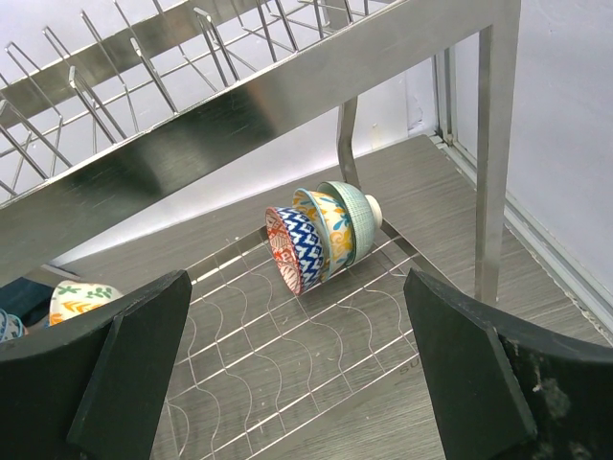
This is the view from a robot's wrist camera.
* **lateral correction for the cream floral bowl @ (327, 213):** Right.
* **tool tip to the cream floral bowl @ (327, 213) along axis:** 8.5 in.
